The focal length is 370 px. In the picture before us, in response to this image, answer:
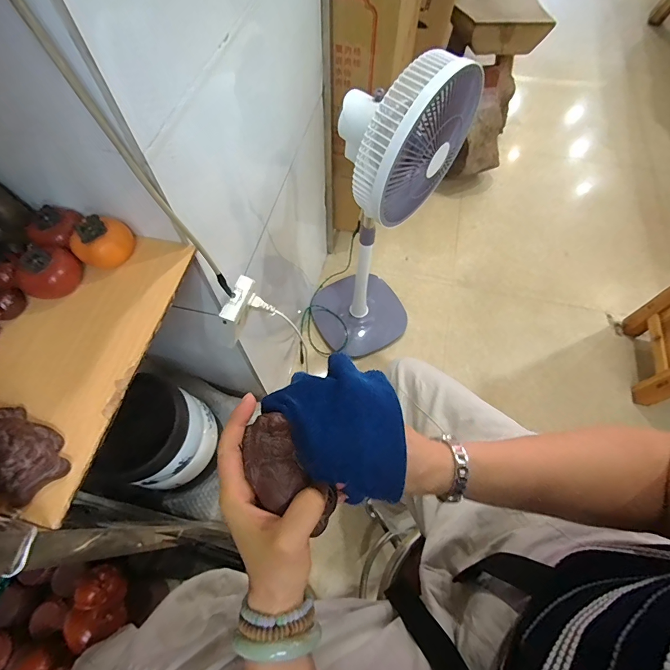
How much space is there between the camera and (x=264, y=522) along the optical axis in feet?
0.879

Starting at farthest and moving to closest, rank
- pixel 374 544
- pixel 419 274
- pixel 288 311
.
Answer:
1. pixel 419 274
2. pixel 288 311
3. pixel 374 544

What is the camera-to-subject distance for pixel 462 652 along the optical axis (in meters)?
0.341

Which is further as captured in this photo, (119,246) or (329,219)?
(329,219)

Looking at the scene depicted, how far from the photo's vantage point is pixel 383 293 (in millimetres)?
1261

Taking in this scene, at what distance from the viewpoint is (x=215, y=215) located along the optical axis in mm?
949

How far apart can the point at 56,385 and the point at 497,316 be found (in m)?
1.247

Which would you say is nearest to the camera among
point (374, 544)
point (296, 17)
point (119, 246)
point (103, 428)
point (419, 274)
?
point (103, 428)

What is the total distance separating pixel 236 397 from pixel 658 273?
1.558 metres

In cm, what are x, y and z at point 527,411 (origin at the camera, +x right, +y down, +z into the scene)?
(58.6, 23.2, 113.1)

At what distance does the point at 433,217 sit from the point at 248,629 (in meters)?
1.465

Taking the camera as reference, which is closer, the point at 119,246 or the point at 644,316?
the point at 119,246

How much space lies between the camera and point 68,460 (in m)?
0.340

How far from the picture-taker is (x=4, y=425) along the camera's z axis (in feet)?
1.069

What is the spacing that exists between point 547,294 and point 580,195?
53.9 cm

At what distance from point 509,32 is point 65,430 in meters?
1.756

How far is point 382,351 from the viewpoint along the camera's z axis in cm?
122.9

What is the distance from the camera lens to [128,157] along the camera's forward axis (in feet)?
1.114

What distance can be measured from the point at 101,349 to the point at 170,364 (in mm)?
599

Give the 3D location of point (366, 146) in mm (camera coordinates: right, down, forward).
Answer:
(47, -283, 556)

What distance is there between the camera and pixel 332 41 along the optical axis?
80.6 centimetres

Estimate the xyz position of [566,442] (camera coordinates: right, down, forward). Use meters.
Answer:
(0.187, 0.087, 0.300)

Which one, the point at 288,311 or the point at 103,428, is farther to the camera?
the point at 288,311
